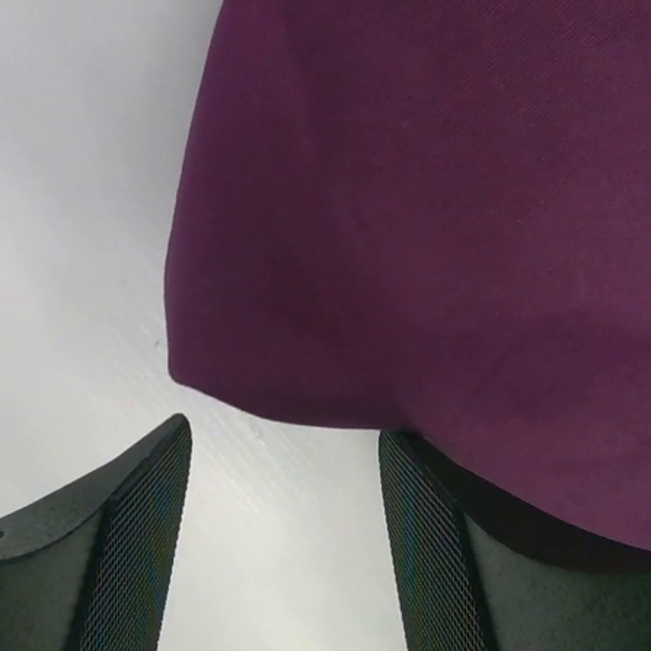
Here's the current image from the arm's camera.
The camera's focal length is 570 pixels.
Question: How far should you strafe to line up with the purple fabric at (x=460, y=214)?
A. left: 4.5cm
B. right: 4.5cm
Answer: B. right: 4.5cm

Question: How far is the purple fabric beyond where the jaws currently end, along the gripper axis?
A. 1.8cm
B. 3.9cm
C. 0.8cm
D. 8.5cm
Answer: B. 3.9cm

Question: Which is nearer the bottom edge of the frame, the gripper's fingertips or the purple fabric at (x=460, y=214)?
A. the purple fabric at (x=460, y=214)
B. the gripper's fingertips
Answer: B. the gripper's fingertips

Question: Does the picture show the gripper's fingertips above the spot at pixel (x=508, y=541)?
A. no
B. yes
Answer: B. yes

